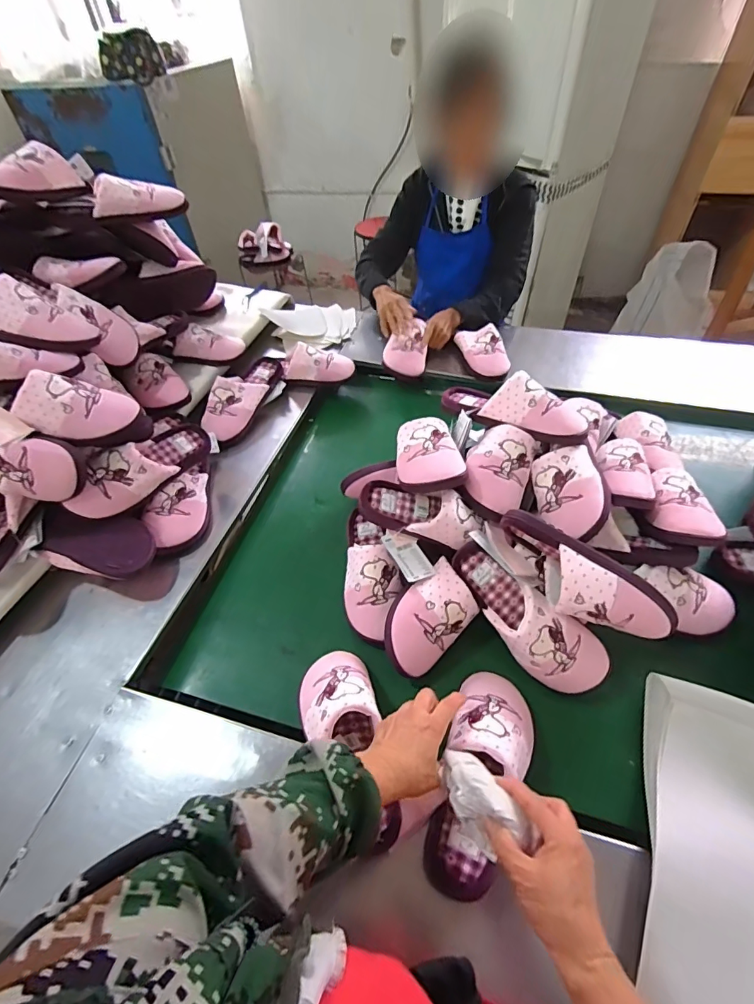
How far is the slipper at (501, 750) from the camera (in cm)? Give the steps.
Opposite edges: (506, 678), (449, 898)
Physical size across the view ≈ 26.0 cm
Size in the image = √((506 - 449)² + (898 - 678)²) = 227 px
Focal length ≈ 450 px
Distance = focal length × physical size / size in the image = 450 × 26.0 / 227 = 51.5 cm
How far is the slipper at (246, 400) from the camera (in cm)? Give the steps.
Opposite edges: (279, 359), (210, 437)
Physical size across the view ≈ 22.8 cm
Size in the image = √((279 - 210)² + (437 - 359)²) = 104 px
Distance = focal length × physical size / size in the image = 450 × 22.8 / 104 = 98.7 cm
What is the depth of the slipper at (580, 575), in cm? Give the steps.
Opposite edges: (500, 523), (678, 622)
Physical size across the view ≈ 26.0 cm
Size in the image = √((678 - 500)² + (622 - 523)²) = 204 px
Distance = focal length × physical size / size in the image = 450 × 26.0 / 204 = 57.4 cm
